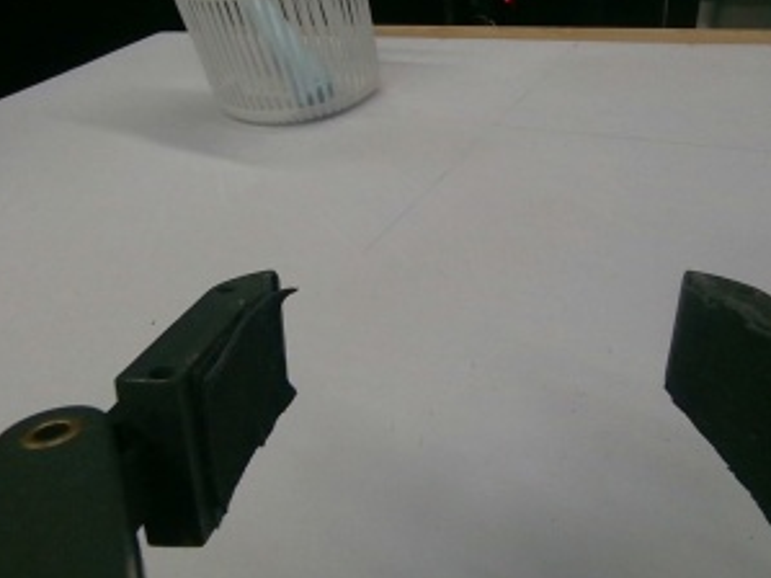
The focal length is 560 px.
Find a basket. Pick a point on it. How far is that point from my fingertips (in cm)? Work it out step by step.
Where the fingertips would meet: pixel (476, 324), depth ≈ 11.2 cm
Basket: pixel (282, 39), depth ≈ 33.7 cm
Forward = object depth - fingertip depth = 33.7 - 11.2 = 22.5 cm
Right of the fingertips ≈ -9.9 cm
Down from the fingertips ≈ -15.8 cm
Distance = √(forward² + right² + down²) = √(22.5² + (-9.9)² + (-15.8)²) = 29.2 cm
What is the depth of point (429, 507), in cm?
15.4
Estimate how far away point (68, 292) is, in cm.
26.0
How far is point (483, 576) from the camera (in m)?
0.138
